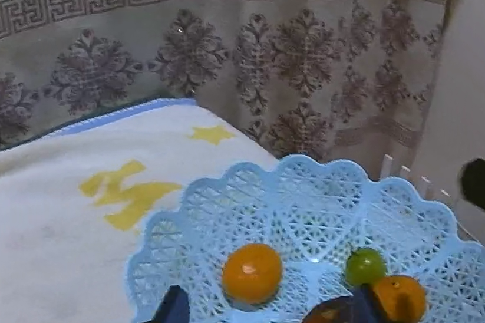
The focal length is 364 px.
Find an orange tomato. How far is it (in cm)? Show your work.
Pixel: (252, 273)
Opposite edges: (221, 277), (282, 277)
Span in pixels = 282 − 221 = 61 px
Physical span ≈ 3.8 cm
Depth = focal length × physical span ÷ span in pixels = 364 × 3.8 ÷ 61 = 22.7 cm
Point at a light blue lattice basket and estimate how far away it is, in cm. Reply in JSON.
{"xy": [440, 235], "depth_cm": 23.4}
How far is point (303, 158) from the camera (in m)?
0.27
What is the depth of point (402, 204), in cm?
25.6
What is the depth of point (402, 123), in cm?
92.3
